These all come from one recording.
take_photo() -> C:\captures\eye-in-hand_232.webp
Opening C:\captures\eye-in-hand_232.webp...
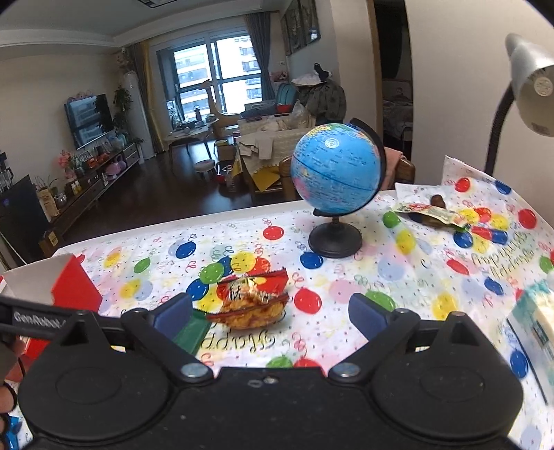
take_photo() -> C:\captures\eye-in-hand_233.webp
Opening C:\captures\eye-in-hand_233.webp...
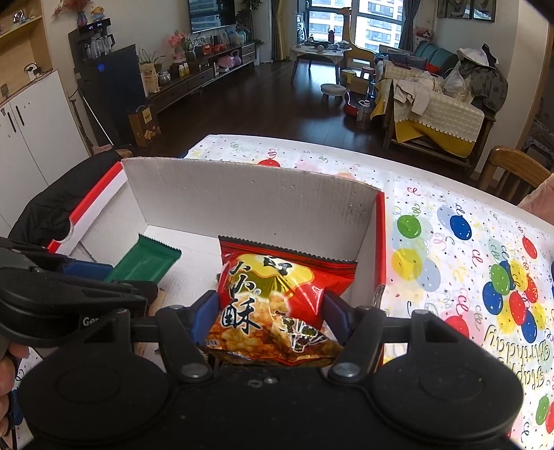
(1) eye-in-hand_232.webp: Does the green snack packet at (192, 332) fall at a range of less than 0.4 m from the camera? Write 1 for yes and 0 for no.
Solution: 1
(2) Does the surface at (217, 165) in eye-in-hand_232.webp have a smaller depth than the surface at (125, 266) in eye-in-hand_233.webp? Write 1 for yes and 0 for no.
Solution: 0
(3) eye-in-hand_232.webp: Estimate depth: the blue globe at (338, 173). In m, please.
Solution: 0.317 m
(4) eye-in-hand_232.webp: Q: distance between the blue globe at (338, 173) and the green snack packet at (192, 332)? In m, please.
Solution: 0.284 m
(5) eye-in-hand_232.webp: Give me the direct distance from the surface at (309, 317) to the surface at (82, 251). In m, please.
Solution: 0.593 m
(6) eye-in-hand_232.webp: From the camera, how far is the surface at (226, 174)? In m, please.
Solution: 2.366 m
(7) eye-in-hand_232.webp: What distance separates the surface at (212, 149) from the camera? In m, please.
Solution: 3.584 m
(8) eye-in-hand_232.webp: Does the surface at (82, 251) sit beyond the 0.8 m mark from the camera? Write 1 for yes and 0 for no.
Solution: 0
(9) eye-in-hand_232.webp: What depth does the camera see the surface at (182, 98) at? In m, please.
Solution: 4.167 m
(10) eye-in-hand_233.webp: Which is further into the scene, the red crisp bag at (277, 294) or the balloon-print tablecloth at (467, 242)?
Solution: the balloon-print tablecloth
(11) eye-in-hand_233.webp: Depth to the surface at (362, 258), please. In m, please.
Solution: 0.232 m
